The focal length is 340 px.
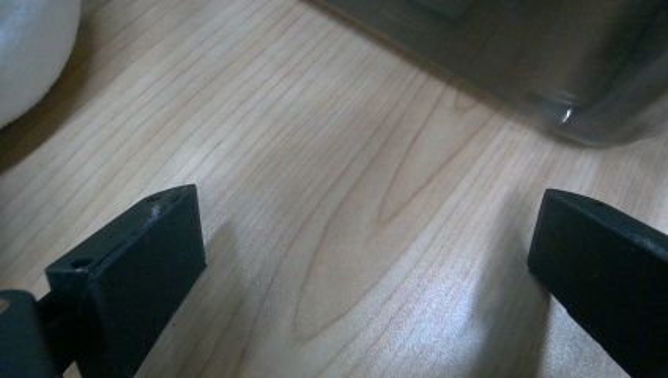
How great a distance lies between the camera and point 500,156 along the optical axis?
0.361 ft

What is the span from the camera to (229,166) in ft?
0.355

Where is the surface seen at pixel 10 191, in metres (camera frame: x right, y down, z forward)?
(-0.100, 0.001, 0.104)

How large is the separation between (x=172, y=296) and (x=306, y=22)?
112 mm

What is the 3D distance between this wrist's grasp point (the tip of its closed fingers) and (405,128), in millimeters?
31

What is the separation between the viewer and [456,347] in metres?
0.086

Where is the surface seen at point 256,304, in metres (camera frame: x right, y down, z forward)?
(-0.021, 0.031, 0.091)

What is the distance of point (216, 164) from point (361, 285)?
0.191 feet

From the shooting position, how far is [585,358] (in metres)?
0.085

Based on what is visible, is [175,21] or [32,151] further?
[175,21]

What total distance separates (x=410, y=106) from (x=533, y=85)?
39 mm

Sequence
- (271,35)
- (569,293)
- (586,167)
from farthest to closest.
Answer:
(271,35) → (586,167) → (569,293)

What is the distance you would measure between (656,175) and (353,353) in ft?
0.358

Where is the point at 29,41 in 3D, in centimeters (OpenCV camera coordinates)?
(-8.1, -3.9, 9.0)

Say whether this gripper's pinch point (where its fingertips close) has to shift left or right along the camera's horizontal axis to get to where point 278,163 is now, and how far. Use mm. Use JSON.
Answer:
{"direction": "left", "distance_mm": 27}

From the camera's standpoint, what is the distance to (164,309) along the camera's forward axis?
6.9cm

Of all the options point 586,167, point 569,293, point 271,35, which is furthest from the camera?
point 271,35

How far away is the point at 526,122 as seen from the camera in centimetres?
11.6

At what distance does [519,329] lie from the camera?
0.289 feet

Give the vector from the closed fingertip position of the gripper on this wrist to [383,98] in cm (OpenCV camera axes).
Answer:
(0.8, -3.9, 0.6)

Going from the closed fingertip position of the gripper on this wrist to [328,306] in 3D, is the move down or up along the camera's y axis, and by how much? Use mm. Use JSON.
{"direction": "down", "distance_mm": 24}

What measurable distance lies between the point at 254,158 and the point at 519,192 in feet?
0.273

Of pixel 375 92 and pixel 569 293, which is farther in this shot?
pixel 375 92

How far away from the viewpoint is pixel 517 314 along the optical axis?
9.0 cm

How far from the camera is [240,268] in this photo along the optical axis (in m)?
0.095

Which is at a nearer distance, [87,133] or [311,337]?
[311,337]
